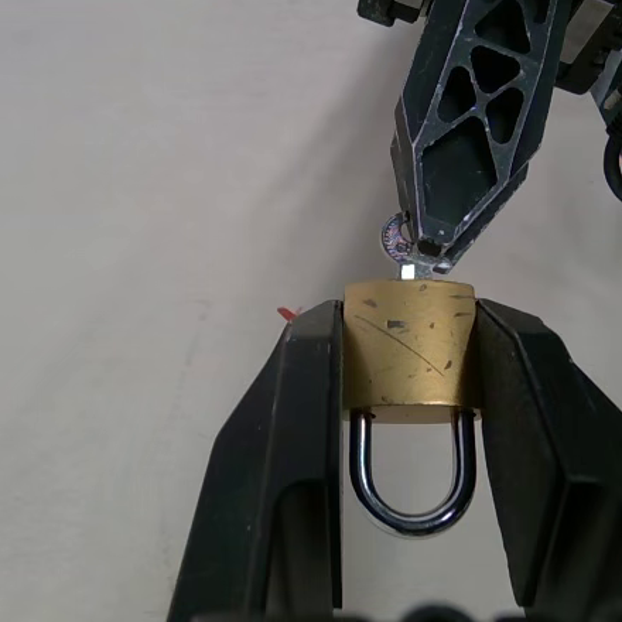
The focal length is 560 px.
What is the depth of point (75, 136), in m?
0.26
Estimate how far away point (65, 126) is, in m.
0.27
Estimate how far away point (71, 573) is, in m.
0.17
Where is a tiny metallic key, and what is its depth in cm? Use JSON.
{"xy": [407, 328], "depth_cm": 9.6}
